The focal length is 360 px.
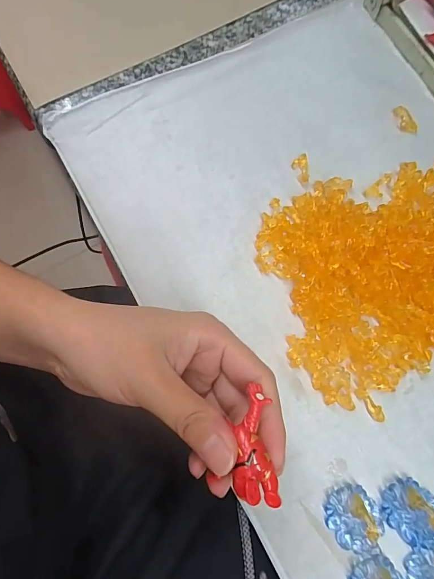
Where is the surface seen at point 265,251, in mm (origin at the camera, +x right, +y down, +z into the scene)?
(33, -25, 247)

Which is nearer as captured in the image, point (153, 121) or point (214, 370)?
point (214, 370)

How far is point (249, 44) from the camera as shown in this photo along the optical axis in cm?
29.5

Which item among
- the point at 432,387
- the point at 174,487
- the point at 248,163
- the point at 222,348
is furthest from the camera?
the point at 174,487

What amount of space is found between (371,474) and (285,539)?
0.064m

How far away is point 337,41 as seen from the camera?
0.969 feet

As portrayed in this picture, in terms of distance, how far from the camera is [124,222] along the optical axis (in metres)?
0.257

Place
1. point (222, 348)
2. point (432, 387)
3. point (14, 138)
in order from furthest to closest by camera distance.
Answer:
point (14, 138) > point (432, 387) > point (222, 348)

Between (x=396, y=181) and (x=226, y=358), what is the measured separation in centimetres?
18.9

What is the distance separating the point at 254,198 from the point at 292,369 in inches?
4.83

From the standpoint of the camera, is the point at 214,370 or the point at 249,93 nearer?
the point at 214,370

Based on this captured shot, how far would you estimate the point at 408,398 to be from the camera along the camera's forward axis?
0.221 metres

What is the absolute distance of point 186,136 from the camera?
0.277 metres

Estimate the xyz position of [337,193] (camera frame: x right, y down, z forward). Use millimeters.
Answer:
(83, -65, 252)

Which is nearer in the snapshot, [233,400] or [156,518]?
[233,400]

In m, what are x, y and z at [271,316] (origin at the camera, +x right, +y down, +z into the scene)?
(0.037, 0.018, 0.238)

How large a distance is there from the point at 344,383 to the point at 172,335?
11.8cm

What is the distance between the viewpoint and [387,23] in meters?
0.301

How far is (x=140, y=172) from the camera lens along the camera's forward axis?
10.60 inches

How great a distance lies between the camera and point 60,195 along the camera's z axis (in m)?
1.290

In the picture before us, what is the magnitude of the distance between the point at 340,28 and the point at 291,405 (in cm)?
29.4

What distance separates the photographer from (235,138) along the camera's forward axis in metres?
0.275

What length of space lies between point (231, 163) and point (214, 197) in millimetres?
29
